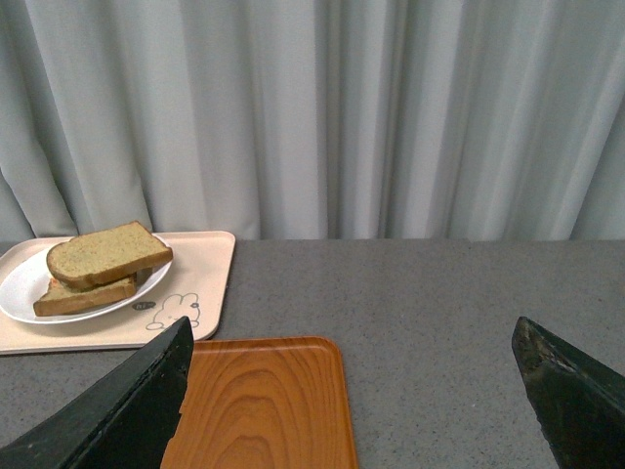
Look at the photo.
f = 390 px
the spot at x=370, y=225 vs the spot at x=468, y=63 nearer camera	spot at x=468, y=63
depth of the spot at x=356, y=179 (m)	0.671
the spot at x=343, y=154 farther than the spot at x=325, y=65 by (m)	0.089
